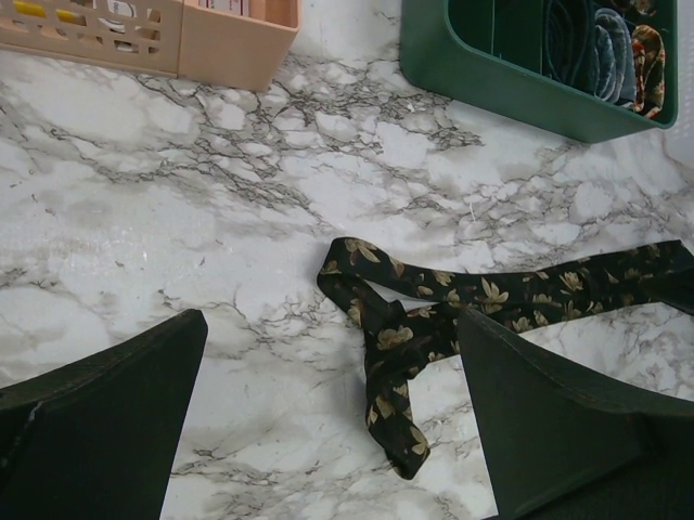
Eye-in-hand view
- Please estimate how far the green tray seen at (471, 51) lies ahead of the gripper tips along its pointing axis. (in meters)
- approximately 0.263 meters
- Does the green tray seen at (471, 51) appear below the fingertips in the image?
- no
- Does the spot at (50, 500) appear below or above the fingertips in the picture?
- below
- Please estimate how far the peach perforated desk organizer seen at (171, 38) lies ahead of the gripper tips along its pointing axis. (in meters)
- approximately 0.207 meters
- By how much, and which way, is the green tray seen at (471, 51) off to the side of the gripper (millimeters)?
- right 102 millimeters
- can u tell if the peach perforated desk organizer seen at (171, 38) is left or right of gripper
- left
